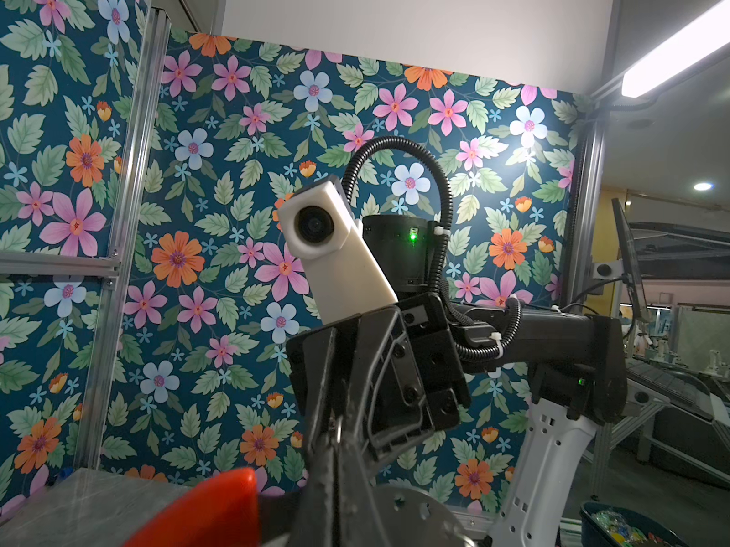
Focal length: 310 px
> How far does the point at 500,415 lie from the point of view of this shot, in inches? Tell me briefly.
The point at 500,415 sits 29.2 inches from the camera.
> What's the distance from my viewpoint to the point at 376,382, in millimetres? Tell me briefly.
The distance from the camera to the point at 376,382 is 133 millimetres.
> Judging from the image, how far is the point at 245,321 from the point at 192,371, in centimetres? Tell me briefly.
The point at 245,321 and the point at 192,371 are 16.2 centimetres apart.
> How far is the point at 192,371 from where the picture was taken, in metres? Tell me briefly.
From where the picture was taken, the point at 192,371 is about 0.668 metres away.
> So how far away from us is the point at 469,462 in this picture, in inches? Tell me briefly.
The depth of the point at 469,462 is 28.9 inches.
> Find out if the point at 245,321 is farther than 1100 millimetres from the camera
no
